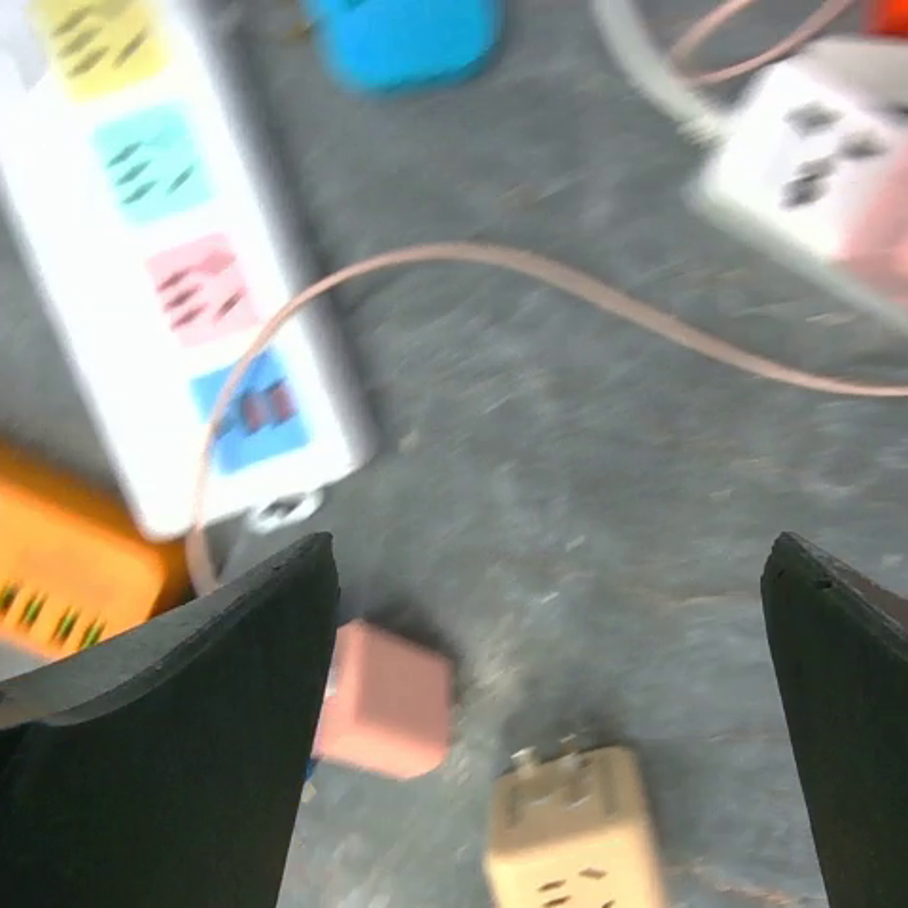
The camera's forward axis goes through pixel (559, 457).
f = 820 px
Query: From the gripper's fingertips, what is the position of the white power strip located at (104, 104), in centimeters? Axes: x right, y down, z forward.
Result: -14.2, -12.8, 10.7
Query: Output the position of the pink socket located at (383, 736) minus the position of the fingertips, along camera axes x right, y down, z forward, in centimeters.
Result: -5.6, 7.5, 11.8
